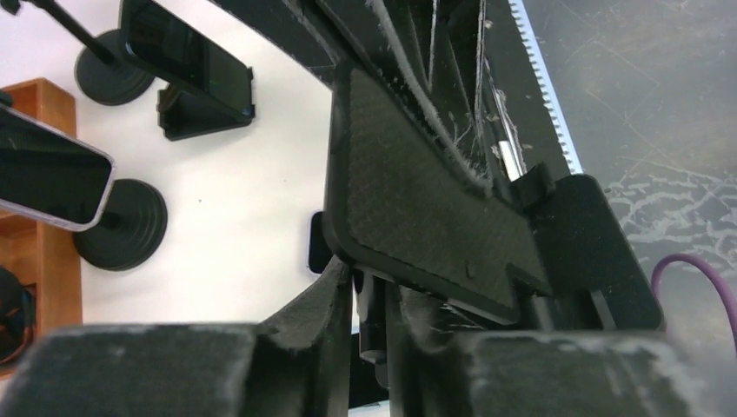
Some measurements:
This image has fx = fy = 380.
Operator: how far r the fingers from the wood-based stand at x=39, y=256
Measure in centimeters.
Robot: Approximately 43.9 centimeters.
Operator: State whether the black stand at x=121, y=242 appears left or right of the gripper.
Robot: Left.
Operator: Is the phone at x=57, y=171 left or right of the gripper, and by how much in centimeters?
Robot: 24.9 centimeters to the left.
